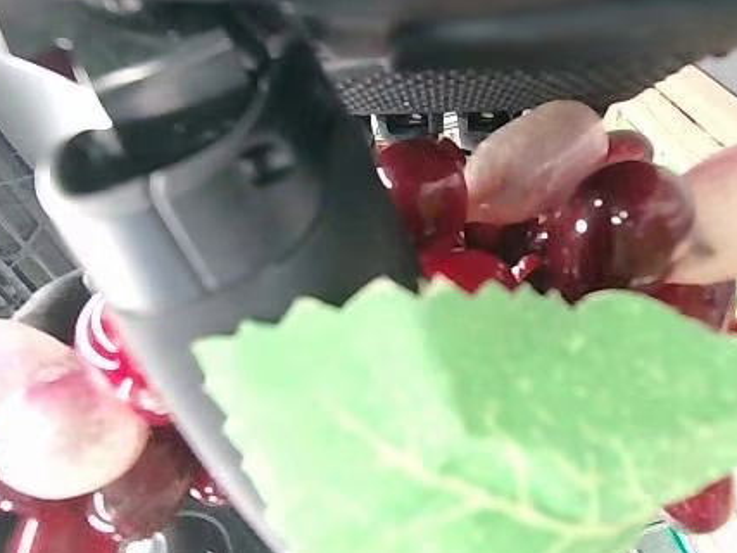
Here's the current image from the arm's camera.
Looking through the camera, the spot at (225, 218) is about 5.5 cm away.
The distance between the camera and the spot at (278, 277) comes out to 5.7 cm.
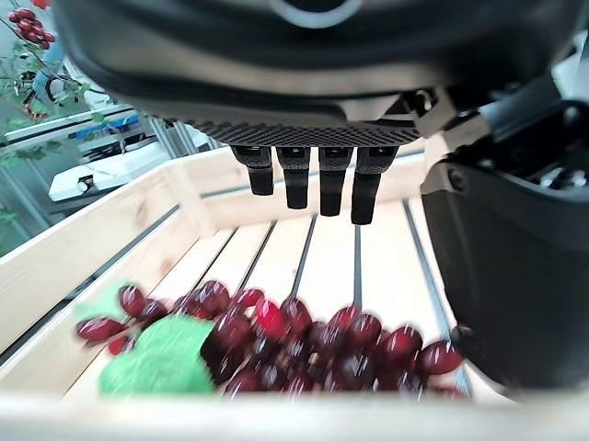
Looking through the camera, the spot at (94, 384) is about 25.2 cm away.
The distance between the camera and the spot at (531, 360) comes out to 6.9 cm.
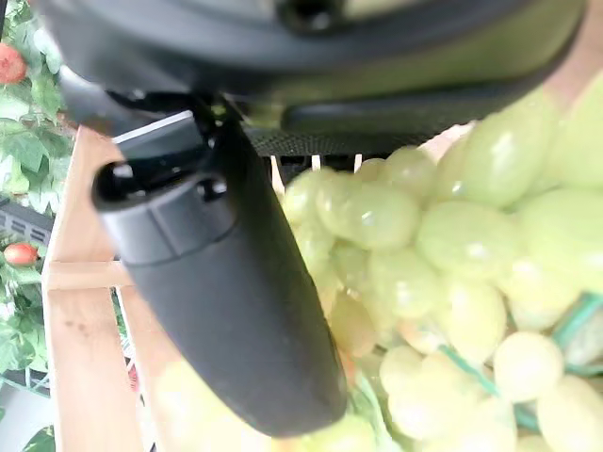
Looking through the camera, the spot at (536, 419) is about 9.4 cm away.
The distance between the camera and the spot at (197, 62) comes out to 4.3 cm.
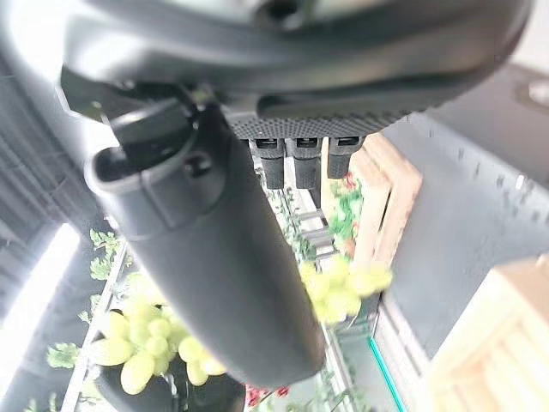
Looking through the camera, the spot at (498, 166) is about 41.6 cm away.
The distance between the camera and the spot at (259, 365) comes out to 7.9 cm.
